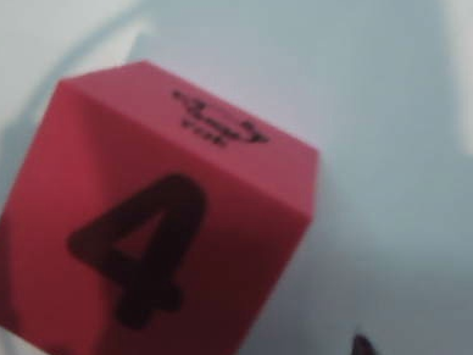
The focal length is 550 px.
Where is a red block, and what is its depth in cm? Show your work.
Position in the image: (155, 218)
Opposite edges: (23, 166), (265, 300)
Apparent size = √((265 − 23)² + (300 − 166)²) = 277 px
Actual size ≈ 5.0 cm
Depth = focal length × actual size / apparent size = 550 × 5.0 / 277 = 9.9 cm
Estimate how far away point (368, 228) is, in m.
0.141
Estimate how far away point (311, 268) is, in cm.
14.6
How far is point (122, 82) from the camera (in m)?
0.115
